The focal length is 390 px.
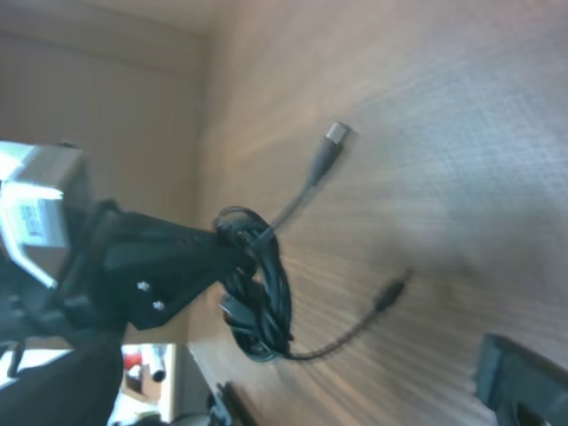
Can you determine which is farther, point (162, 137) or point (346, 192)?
point (162, 137)

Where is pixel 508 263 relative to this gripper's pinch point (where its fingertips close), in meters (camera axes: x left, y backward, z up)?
(-0.102, -0.081, 0.011)

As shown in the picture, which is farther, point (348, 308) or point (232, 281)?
point (348, 308)

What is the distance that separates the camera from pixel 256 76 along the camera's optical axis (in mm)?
559

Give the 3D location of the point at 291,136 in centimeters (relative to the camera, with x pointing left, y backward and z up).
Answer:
(-0.9, -42.6, 8.5)

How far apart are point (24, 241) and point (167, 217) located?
74.8 centimetres

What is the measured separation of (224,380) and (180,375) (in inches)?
60.09

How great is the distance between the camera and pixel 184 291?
248 millimetres

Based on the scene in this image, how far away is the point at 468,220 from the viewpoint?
199mm

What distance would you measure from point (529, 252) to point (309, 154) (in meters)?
0.244

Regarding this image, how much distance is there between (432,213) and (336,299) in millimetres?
127

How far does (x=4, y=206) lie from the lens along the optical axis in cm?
19.5

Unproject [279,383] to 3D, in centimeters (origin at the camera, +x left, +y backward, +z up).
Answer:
(0.4, -42.3, -18.8)

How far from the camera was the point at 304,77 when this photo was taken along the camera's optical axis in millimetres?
403

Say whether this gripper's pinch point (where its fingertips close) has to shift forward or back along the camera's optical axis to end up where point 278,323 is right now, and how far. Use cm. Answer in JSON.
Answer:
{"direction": "forward", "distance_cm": 10.8}

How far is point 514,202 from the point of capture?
17.4cm

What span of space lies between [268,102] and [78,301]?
36.0cm

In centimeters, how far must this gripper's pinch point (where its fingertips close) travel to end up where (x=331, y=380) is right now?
25.2

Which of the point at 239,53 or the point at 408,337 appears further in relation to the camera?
the point at 239,53

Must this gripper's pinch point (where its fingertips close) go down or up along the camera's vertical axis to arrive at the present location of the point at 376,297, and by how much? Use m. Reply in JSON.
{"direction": "down", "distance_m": 0.025}

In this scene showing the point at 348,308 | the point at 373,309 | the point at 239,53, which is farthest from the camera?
the point at 239,53

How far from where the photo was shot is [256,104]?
0.552m

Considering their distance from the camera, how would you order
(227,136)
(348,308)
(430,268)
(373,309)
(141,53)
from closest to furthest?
(430,268)
(373,309)
(348,308)
(227,136)
(141,53)

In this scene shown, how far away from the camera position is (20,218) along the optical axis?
0.199 m

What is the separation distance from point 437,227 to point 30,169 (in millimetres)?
219

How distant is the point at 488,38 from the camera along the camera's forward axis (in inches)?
7.57

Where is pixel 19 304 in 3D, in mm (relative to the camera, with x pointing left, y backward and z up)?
(156, -235, -54)
